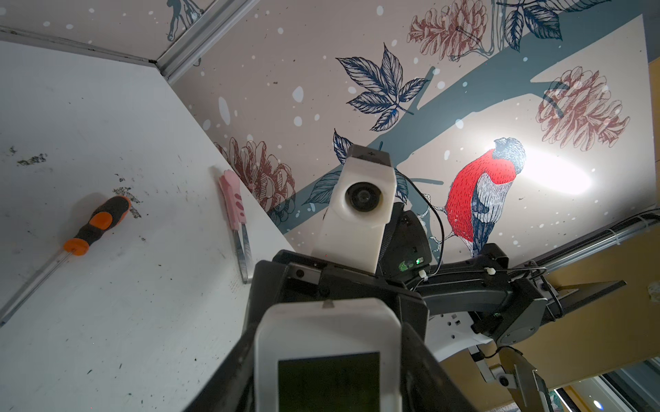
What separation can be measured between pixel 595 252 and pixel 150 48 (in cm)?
125.9

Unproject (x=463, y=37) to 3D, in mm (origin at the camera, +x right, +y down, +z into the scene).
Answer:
(307, -348, 525)

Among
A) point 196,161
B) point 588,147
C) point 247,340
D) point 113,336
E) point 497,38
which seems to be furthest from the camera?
point 588,147

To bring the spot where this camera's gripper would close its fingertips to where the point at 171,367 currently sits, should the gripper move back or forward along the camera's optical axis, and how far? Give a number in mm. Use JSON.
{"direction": "forward", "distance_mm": 175}

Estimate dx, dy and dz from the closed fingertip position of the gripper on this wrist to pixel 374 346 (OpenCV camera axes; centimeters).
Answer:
(1.7, -0.2, -1.1)

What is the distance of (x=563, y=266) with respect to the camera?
69.2 centimetres

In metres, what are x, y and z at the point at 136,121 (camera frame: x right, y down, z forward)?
(-0.329, -0.128, 0.396)

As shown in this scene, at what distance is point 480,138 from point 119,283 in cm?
75.3

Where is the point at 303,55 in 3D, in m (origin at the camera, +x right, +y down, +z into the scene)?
(-0.061, -0.329, 0.560)

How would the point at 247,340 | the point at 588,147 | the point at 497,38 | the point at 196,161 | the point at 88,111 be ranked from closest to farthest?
the point at 247,340 → the point at 88,111 → the point at 196,161 → the point at 497,38 → the point at 588,147

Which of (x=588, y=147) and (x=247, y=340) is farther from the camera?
(x=588, y=147)

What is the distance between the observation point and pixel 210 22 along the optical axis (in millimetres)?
534

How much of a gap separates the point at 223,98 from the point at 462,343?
0.718m

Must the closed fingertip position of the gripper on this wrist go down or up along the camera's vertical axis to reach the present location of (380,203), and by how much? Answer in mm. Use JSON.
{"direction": "up", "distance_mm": 50}

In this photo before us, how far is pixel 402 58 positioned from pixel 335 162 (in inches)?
11.14

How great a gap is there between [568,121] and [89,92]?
97.7cm

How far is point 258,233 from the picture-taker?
21.83 inches

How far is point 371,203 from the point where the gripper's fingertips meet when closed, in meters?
0.076

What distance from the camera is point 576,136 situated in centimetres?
58.1

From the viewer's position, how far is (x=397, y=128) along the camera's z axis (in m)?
0.604

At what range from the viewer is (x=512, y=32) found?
0.515 metres

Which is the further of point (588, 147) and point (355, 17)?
point (588, 147)

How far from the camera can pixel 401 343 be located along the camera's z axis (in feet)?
0.278

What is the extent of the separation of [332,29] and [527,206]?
0.688 meters

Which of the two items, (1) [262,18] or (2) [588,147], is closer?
(1) [262,18]

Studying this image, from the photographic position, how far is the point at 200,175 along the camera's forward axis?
0.475 meters

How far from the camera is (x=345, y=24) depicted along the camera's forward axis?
533 millimetres
